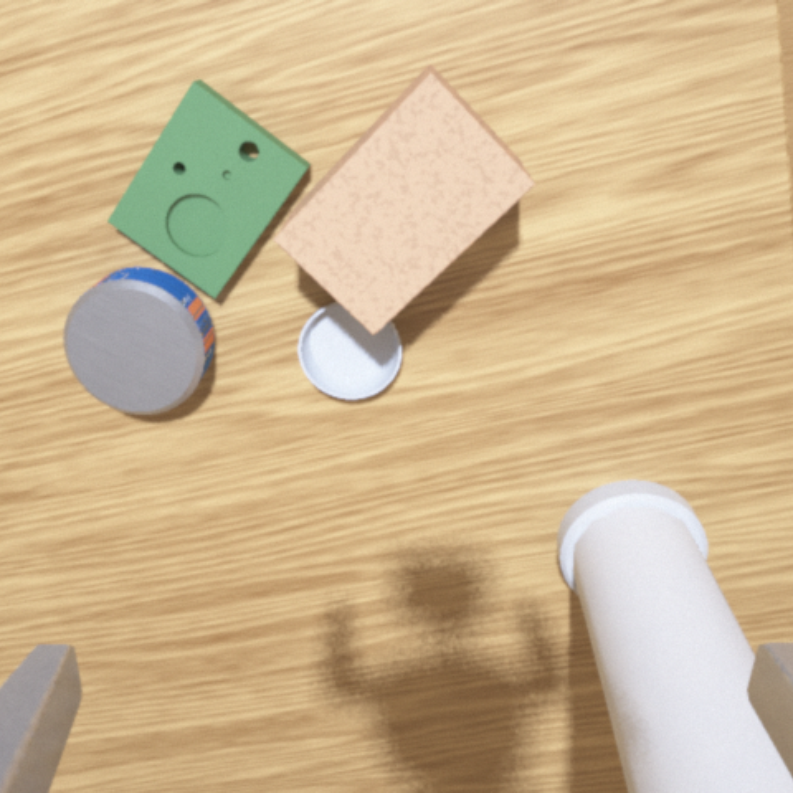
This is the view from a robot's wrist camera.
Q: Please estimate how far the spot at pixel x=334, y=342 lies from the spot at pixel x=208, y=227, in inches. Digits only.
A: 4.0
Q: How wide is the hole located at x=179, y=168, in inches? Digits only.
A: 0.3
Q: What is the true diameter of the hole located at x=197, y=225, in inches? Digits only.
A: 1.4
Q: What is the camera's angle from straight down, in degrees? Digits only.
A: 24
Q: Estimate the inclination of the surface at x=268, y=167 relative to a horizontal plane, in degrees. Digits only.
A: 0
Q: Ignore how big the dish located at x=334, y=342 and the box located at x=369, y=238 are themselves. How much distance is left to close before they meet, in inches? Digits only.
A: 0.3
